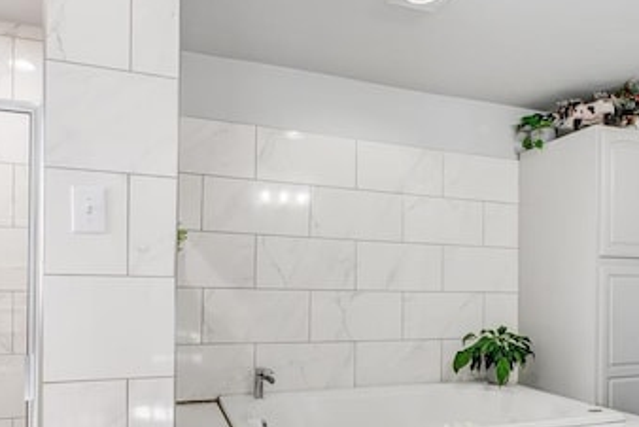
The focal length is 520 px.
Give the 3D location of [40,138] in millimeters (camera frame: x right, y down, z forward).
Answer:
(-807, -206, 1555)

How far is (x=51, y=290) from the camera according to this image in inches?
55.7

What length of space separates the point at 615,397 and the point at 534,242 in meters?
1.00

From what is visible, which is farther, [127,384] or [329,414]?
[329,414]

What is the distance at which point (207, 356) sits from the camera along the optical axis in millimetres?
2616

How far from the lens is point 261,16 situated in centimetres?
244

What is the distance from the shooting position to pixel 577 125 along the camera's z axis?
3.07 metres

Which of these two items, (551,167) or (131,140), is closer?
(131,140)

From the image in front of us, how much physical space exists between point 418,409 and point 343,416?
17.9 inches

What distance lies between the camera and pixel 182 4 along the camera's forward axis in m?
2.35

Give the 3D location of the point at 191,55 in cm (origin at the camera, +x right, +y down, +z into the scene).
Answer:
(-65, -78, 280)

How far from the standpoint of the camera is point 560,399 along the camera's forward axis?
258 cm

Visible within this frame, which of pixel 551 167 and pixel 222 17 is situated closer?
pixel 222 17

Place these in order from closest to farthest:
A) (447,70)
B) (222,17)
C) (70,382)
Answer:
(70,382), (222,17), (447,70)

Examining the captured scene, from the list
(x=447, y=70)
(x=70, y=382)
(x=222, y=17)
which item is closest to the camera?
(x=70, y=382)

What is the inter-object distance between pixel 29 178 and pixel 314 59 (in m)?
1.68

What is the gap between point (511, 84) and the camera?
122 inches

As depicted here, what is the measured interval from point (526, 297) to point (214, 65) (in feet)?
7.48

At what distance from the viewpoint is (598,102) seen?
2.99 meters

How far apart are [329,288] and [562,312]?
4.44 feet

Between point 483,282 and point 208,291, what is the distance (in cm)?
169

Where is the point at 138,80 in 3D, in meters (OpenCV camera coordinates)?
(-0.52, -0.37, 1.58)

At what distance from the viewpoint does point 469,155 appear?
3.29 metres
